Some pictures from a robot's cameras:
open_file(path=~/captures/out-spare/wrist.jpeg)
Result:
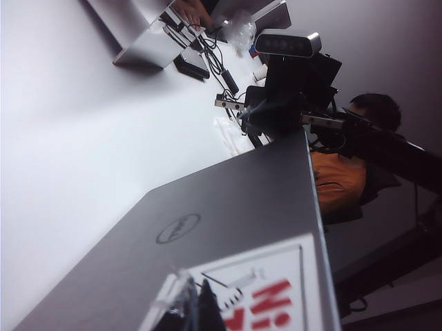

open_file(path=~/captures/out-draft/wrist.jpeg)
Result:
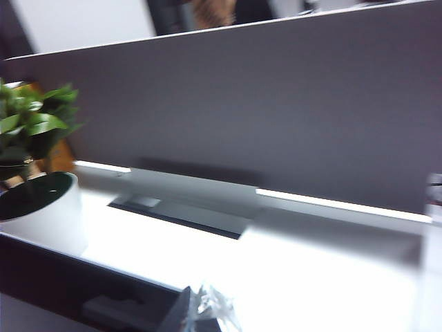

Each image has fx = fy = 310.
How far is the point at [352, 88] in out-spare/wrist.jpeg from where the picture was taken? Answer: 73 inches
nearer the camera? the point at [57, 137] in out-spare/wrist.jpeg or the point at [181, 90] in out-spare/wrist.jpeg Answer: The point at [57, 137] in out-spare/wrist.jpeg
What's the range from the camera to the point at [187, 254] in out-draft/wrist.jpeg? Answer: 22 inches
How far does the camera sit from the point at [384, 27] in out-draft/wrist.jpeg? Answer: 17 inches
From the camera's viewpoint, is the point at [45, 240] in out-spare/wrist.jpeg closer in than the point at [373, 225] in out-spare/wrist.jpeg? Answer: Yes
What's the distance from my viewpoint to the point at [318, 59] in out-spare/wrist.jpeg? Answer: 17 inches
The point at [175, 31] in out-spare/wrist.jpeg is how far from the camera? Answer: 22 inches
